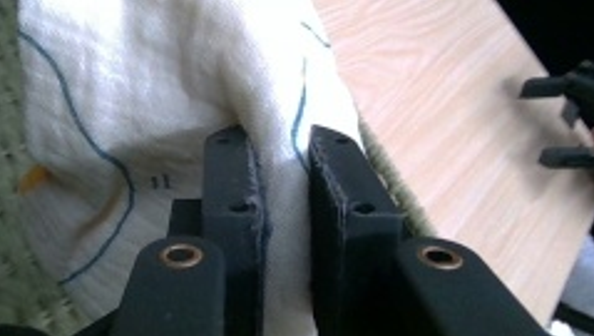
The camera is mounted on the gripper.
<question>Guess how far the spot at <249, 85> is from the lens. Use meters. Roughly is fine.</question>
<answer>It's about 0.10 meters away.</answer>
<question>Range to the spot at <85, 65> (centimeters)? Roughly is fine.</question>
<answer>Maybe 11 centimeters.</answer>
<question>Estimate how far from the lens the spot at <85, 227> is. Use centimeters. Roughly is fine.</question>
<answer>Close to 14 centimeters.</answer>
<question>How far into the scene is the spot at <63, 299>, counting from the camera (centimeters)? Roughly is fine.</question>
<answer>About 23 centimeters from the camera.</answer>
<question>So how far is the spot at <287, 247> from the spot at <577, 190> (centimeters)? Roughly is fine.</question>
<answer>It's about 58 centimeters.</answer>
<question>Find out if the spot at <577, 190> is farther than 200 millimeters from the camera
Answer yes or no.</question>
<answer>yes</answer>
